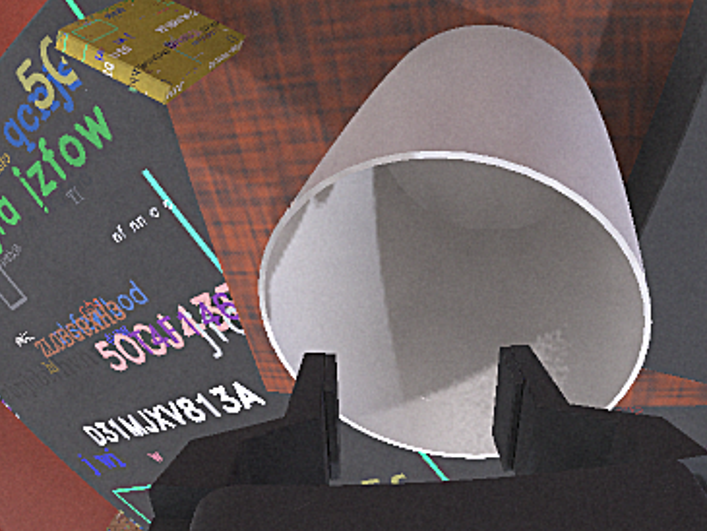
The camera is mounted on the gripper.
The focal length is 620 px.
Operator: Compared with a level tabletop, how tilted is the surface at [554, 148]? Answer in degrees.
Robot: 90 deg.
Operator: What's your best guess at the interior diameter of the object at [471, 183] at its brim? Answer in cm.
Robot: 9.3 cm.
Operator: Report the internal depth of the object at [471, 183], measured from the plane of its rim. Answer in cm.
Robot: 11.7 cm.
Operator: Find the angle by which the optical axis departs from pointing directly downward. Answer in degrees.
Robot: 39 deg.
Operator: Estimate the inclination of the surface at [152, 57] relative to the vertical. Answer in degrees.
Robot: 0 deg.
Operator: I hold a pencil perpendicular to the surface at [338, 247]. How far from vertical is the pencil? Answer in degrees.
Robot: 89 deg.
